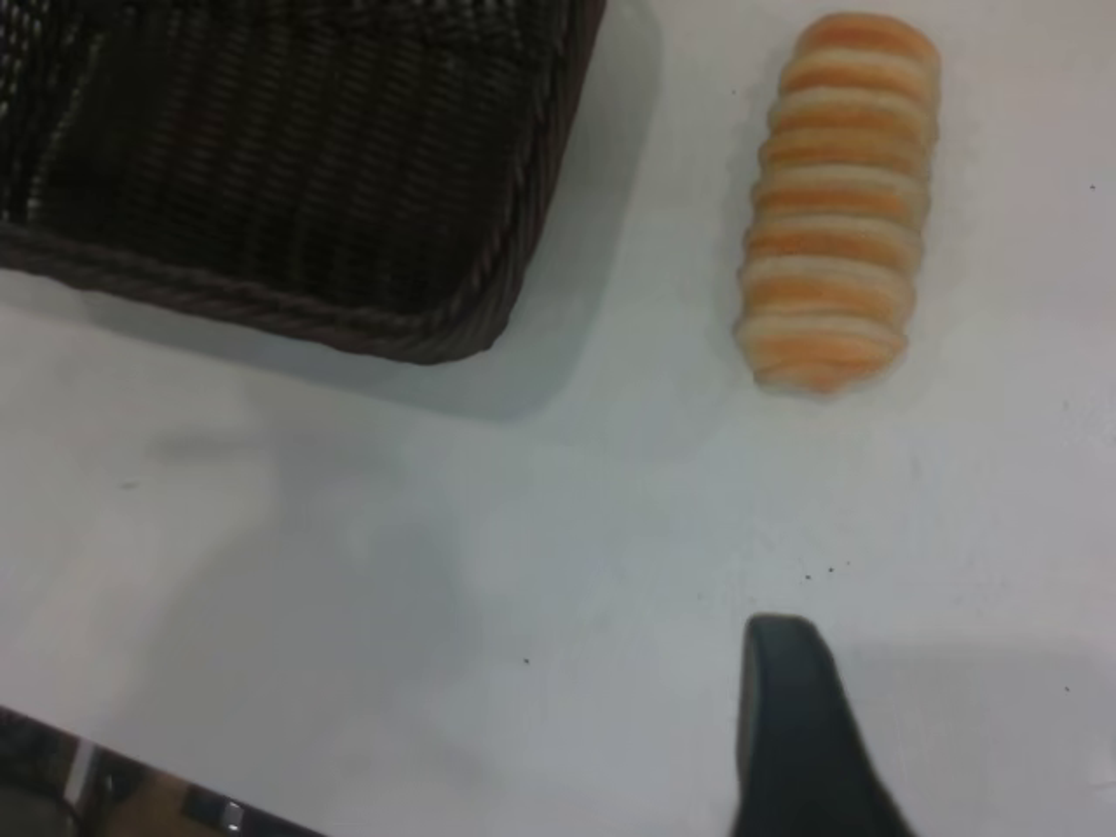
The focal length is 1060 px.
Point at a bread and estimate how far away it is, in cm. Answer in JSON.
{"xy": [839, 196], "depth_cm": 38.6}
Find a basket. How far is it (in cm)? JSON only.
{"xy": [311, 170], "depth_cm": 47.3}
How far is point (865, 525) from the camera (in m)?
0.398
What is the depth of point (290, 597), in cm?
43.9
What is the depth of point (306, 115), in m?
0.479
